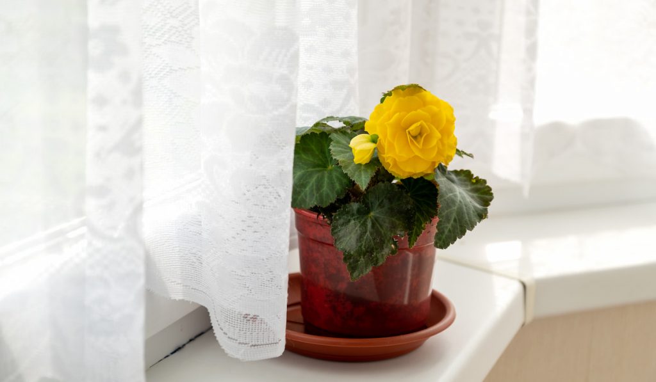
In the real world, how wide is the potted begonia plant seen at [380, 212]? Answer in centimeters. 15.1
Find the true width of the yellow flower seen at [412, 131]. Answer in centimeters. 7.6
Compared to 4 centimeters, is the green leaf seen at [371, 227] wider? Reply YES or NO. YES.
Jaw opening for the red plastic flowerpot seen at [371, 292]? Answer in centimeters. 11.9
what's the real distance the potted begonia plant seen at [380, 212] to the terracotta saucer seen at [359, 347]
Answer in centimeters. 13.3
